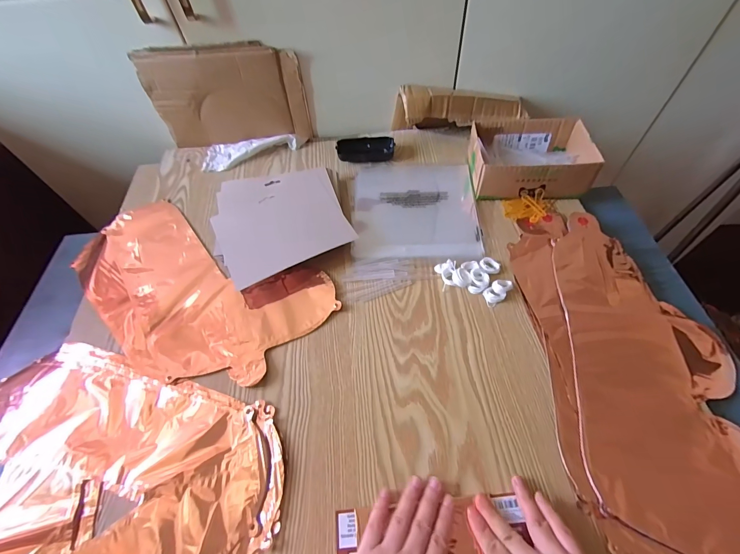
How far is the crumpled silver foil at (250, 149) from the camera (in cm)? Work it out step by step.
Endpoints: (203, 160), (298, 146)
Physical size ≈ 18.9 cm
Size in the image = √((298 − 203)² + (160 − 146)²) = 96 px
Focal length ≈ 340 px
Depth = focal length × physical size / size in the image = 340 × 18.9 / 96 = 66.9 cm
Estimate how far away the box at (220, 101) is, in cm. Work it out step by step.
Endpoints: (145, 92), (303, 81)
Physical size ≈ 29.5 cm
Size in the image = √((303 − 145)² + (92 − 81)²) = 158 px
Depth = focal length × physical size / size in the image = 340 × 29.5 / 158 = 63.5 cm
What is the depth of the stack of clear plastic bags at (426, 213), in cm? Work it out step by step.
Endpoints: (352, 217), (477, 217)
Physical size ≈ 21.4 cm
Size in the image = 477 − 352 = 125 px
Depth = focal length × physical size / size in the image = 340 × 21.4 / 125 = 58.2 cm
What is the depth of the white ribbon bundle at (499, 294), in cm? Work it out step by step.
Endpoints: (510, 280), (487, 304)
Physical size ≈ 4.6 cm
Size in the image = √((510 − 487)² + (304 − 280)²) = 33 px
Depth = focal length × physical size / size in the image = 340 × 4.6 / 33 = 47.4 cm
